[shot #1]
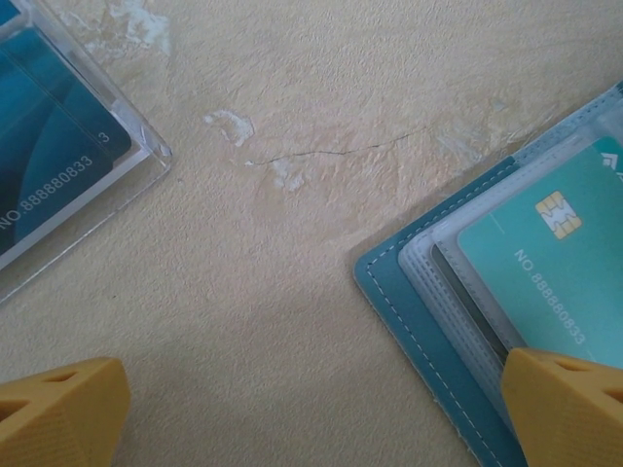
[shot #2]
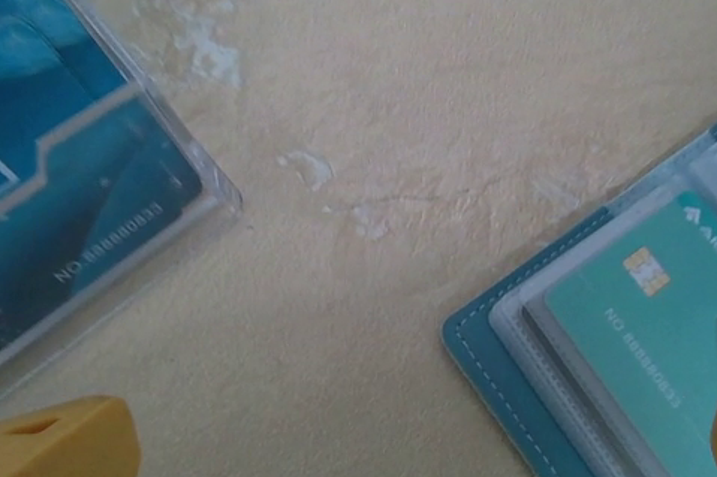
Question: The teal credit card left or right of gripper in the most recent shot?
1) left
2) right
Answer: 2)

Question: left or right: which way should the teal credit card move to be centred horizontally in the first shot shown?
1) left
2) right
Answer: 1)

